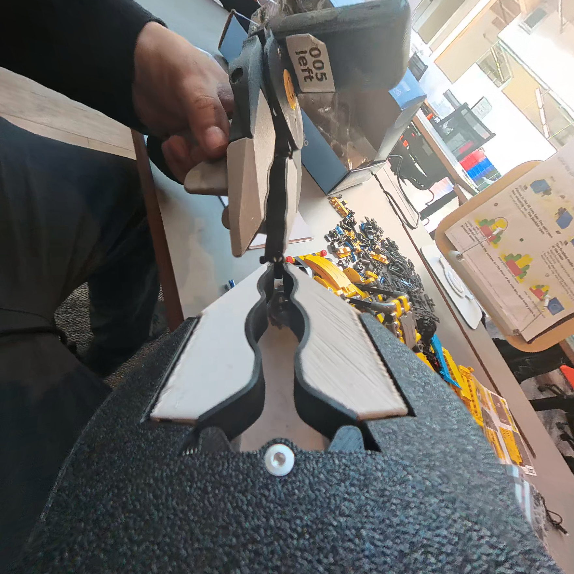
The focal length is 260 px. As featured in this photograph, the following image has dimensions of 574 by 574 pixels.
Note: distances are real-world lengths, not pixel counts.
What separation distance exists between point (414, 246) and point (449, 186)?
1990 millimetres

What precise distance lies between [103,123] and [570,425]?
3.41 meters

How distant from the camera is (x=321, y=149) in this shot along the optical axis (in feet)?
1.43

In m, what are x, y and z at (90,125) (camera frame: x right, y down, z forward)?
(-0.811, -0.662, 1.075)

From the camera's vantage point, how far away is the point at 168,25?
402mm

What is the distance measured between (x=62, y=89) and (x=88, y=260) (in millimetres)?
179

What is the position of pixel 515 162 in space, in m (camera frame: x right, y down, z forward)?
(3.645, -1.978, 4.324)

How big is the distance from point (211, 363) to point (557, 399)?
2295 mm

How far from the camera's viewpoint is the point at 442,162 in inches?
70.12

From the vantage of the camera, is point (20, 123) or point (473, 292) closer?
point (473, 292)

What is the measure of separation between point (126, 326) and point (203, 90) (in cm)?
56.3

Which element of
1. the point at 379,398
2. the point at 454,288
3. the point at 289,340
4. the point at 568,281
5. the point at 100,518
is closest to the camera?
the point at 100,518

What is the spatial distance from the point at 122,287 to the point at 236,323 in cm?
50.4

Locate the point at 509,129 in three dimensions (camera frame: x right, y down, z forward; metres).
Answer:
(3.472, -2.447, 4.238)

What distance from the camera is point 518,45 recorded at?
424.0cm

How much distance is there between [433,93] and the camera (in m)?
4.00

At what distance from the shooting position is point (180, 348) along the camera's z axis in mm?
81

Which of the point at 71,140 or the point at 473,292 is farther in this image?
the point at 71,140

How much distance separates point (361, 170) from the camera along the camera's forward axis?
464 mm

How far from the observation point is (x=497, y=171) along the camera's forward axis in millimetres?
4465

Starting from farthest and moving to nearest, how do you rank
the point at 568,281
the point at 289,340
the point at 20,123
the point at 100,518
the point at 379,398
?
the point at 20,123 > the point at 568,281 > the point at 289,340 > the point at 379,398 > the point at 100,518

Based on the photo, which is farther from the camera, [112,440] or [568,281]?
[568,281]

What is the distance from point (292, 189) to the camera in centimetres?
20.5
